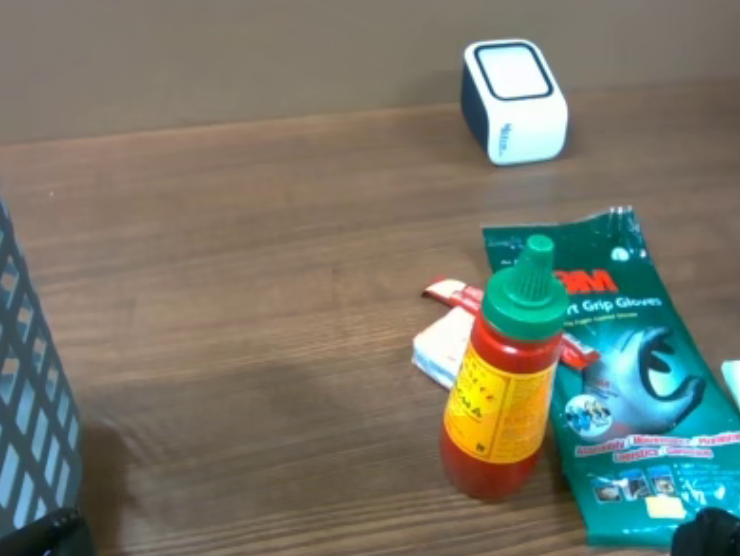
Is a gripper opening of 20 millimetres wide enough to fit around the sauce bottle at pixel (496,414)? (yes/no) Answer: No
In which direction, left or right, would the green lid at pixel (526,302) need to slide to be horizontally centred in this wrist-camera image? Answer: left
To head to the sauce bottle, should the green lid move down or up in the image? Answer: down
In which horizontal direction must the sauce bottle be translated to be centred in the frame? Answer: left
